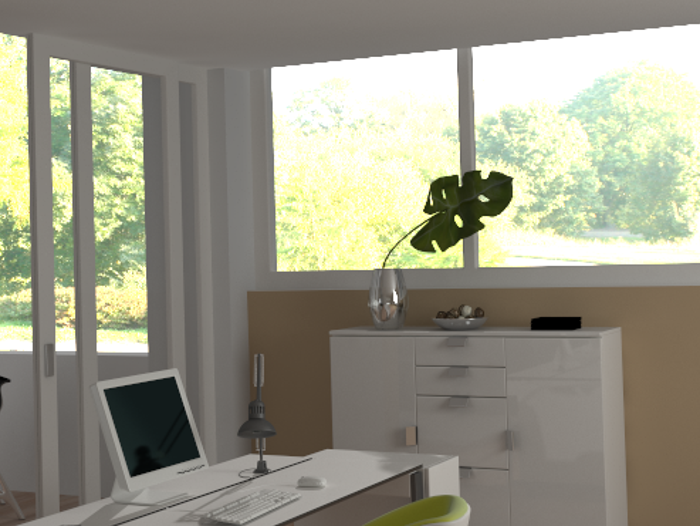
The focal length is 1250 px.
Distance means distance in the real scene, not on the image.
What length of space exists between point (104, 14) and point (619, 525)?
3.55 m

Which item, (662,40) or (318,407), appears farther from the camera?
(318,407)

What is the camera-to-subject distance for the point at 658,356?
6396 mm

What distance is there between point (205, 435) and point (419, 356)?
4.94ft

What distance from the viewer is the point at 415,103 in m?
7.11

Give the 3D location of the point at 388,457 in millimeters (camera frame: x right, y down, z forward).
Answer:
(160, 804, 5241)

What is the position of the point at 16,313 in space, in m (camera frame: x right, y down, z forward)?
(-3.92, 0.58, 14.84)

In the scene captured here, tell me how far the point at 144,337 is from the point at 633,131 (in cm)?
284

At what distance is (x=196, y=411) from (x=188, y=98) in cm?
181

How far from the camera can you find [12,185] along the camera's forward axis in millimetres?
14814

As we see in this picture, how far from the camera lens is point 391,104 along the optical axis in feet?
23.6

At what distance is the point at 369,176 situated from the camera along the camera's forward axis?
725 cm

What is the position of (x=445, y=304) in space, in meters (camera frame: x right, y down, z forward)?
(0.53, 0.23, 6.93)

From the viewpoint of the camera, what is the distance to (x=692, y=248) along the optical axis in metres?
6.41

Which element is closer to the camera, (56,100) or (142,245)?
(56,100)

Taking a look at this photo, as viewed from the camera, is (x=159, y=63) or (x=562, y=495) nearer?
(x=562, y=495)

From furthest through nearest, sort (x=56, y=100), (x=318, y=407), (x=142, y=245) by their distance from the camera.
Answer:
(x=318, y=407) → (x=142, y=245) → (x=56, y=100)

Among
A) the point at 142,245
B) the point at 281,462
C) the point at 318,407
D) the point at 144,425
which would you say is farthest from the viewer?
the point at 318,407

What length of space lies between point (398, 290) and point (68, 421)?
6.02 ft

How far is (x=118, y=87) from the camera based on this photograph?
21.7ft

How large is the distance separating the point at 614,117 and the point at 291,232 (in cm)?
207

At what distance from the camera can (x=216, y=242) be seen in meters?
7.40

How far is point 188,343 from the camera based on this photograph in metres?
7.24
